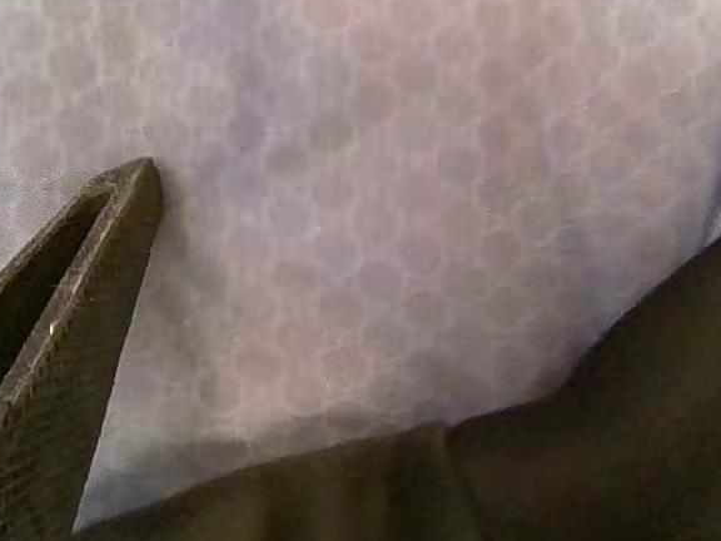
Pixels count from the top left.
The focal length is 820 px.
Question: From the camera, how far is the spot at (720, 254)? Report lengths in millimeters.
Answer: ~121 millimeters

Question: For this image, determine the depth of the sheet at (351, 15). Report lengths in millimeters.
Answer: ~116 millimeters

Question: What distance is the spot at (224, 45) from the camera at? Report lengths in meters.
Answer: ~0.116 meters

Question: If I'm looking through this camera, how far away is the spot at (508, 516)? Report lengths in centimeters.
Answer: ~11.9 centimeters

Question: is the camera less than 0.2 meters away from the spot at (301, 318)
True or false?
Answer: True

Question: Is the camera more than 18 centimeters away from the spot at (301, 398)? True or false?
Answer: False

